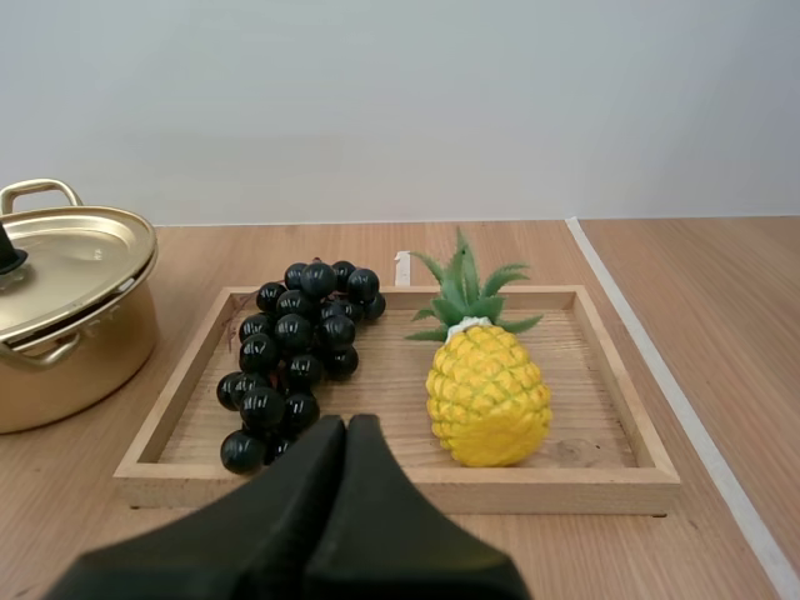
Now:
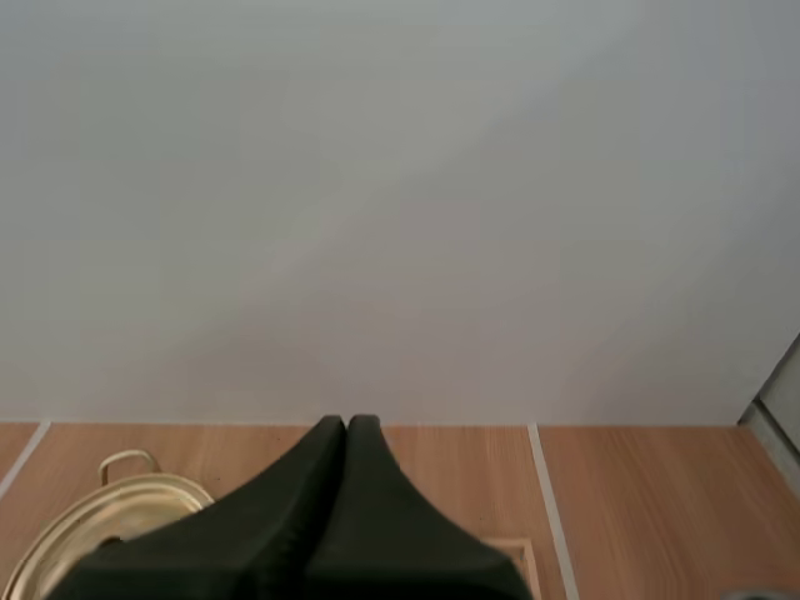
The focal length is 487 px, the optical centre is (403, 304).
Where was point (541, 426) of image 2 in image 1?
[583, 220]
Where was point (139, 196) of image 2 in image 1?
out of view
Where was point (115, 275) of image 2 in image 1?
out of view
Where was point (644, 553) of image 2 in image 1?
[740, 314]
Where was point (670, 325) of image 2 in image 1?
[759, 21]
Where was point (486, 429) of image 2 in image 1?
[513, 223]
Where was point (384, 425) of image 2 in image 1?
[383, 221]
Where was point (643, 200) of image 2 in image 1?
out of view
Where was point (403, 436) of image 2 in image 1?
[407, 229]
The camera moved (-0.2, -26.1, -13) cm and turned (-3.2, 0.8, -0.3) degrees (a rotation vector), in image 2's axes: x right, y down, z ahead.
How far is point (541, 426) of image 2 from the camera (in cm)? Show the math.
In image 1: (583, 220)
Lens distortion: small
Corrected for the turn = (583, 220) rotated by (3.2, -0.8, 0.3) degrees = (578, 193)
Disparity in y = 193 - 426 = -233 px
Pixels from centre = 193 - 304 = -111 px
Depth = (focal length * move down - pixels from centre * move ahead) / disparity = (487 * (-26.1) - (-111) * (-13)) / (-233) = (-12710.7 - 1443) / (-233) = -14153.7 / (-233) = 60.7 cm
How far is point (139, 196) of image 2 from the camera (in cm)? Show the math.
In image 1: out of view, so can't triangulate
Estimated depth ≈ 40.5 cm
